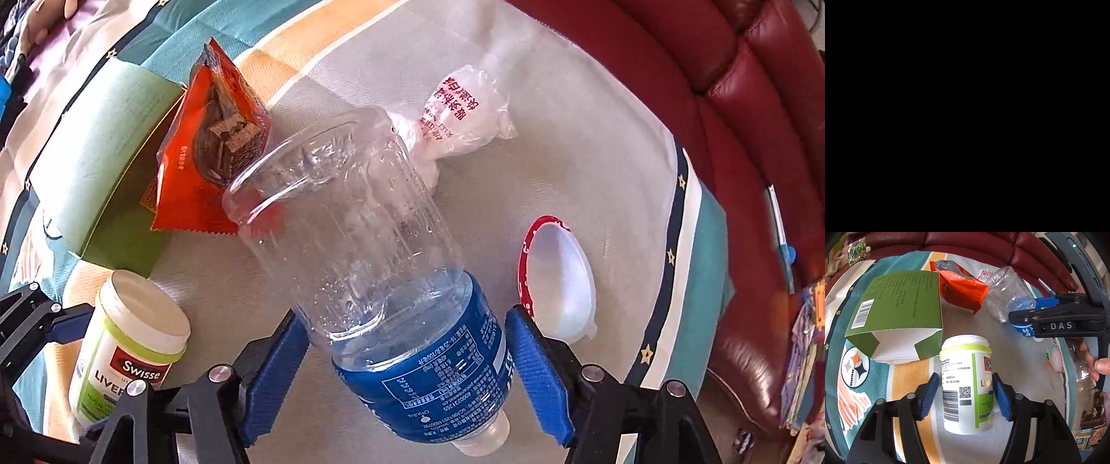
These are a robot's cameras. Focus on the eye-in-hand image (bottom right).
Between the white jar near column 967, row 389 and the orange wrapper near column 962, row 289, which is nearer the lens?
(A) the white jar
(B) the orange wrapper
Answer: A
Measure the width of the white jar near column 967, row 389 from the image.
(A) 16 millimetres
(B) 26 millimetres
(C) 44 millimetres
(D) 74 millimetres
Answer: C
